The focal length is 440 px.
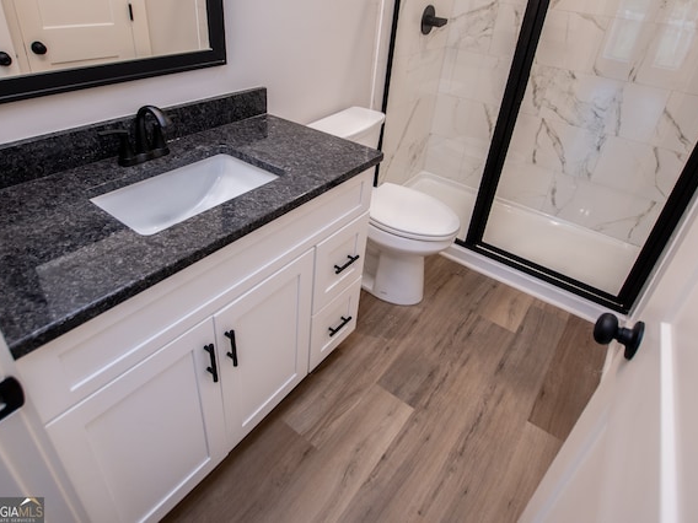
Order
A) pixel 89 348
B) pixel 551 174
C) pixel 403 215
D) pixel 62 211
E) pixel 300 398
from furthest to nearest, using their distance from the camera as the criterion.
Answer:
pixel 551 174 → pixel 403 215 → pixel 300 398 → pixel 62 211 → pixel 89 348

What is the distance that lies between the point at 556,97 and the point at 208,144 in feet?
6.49

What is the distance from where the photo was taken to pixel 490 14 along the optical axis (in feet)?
7.84

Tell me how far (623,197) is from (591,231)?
0.85 ft

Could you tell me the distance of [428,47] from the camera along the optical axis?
2.43 m

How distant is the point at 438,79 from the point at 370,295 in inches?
57.9

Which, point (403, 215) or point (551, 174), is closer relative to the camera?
point (403, 215)

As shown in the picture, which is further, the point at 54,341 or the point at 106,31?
the point at 106,31

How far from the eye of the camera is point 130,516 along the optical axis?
42.8 inches

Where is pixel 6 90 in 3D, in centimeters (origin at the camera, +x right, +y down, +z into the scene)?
(-75, -38, 99)

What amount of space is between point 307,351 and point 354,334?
0.43 meters

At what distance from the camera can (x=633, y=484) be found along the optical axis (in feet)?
1.58

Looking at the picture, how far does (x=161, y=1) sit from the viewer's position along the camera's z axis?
1.20 m

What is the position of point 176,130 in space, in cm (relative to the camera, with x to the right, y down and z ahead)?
(-53, -40, 136)

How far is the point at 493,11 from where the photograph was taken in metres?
2.38

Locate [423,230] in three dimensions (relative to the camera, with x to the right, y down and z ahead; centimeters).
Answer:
(32, -13, 187)

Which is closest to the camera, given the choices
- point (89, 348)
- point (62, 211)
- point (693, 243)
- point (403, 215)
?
point (693, 243)

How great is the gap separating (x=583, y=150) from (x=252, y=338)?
2.18 m

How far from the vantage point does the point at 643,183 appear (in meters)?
2.31

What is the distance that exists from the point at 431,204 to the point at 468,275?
560 millimetres

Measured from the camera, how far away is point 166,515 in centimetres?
129

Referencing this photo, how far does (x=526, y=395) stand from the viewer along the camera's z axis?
174 centimetres

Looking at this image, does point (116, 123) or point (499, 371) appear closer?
point (116, 123)
